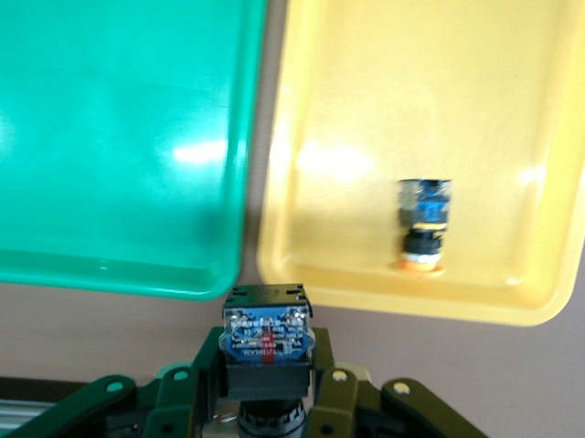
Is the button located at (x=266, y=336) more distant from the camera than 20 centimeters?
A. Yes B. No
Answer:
B
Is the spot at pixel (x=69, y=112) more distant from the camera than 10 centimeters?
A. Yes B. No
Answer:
A
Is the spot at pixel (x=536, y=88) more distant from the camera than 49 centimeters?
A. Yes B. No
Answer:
B
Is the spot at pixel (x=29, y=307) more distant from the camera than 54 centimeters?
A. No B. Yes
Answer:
A
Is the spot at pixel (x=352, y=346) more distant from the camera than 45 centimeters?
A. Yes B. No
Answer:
B
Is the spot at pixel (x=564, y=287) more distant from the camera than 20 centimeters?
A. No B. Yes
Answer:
B
